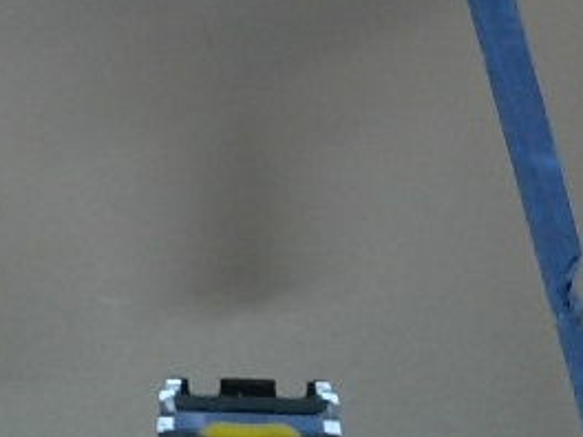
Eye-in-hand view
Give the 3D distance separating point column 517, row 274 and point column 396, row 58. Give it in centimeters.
5.6 cm or so.
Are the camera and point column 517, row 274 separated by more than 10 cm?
Yes.
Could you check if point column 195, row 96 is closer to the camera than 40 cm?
Yes.
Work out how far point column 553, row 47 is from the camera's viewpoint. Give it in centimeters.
23.4 cm or so.
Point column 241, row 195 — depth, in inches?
That's 9.1 in.
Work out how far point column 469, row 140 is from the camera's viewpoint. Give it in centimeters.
The depth is 23.5 cm.
